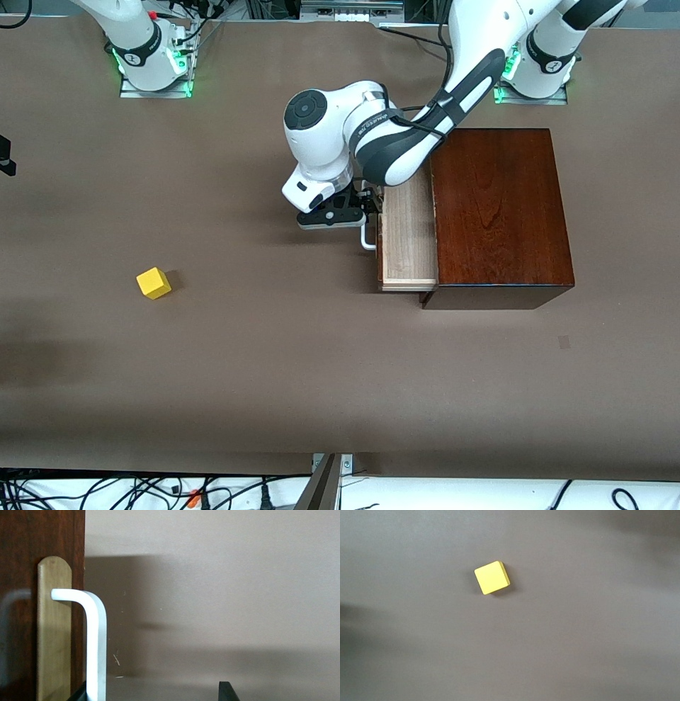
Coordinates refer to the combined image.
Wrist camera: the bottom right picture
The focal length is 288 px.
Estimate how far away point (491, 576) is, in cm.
52.8
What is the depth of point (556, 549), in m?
0.567
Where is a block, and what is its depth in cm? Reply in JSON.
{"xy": [493, 576], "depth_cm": 52.8}
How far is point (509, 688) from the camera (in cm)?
61.1
